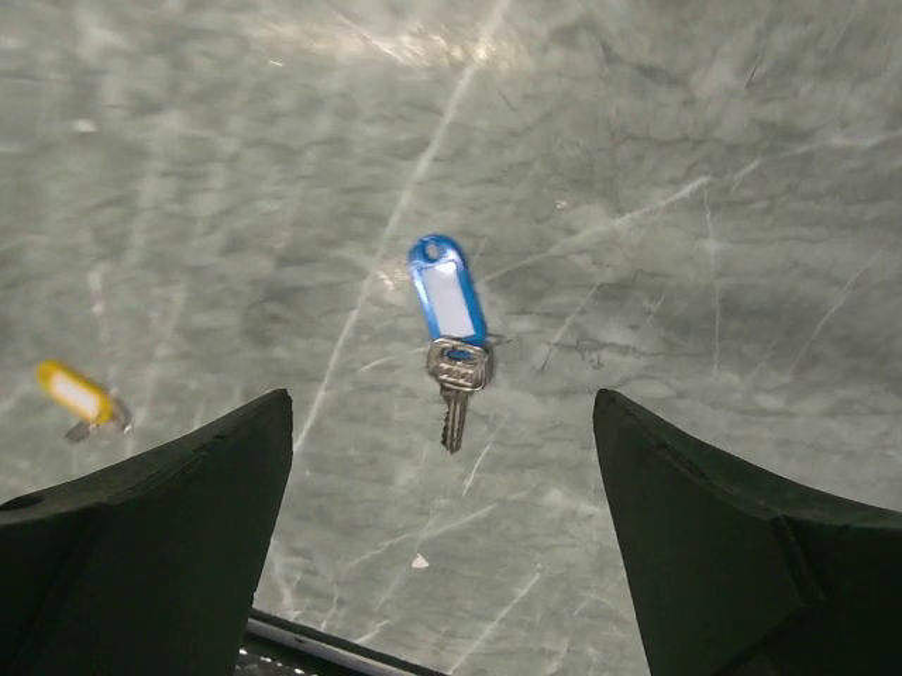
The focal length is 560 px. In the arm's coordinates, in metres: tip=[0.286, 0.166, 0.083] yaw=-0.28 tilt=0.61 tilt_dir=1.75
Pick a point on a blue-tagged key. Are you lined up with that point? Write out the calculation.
Blue-tagged key: pixel (443, 282)
Going straight down, the gripper lands at: (504, 325)
Gap right in the picture ~ -0.023 m
Gap up in the picture ~ 0.016 m
Picture right, in the arm's axes = (cos(yaw), sin(yaw)) = (cos(-0.28), sin(-0.28)) = (0.961, -0.276)
Picture up, in the arm's axes = (-sin(yaw), cos(yaw)) = (0.276, 0.961)
Move = gap right * picture right + gap up * picture up = -0.023 * (0.961, -0.276) + 0.016 * (0.276, 0.961) = (-0.018, 0.022) m
New position = tip + move = (0.286, 0.166) + (-0.018, 0.022) = (0.268, 0.188) m
Distance to move = sqrt((-0.018)**2 + 0.022**2) = 0.028 m
Lined up (within 0.02 m)? 0.028 >= 0.02, so no
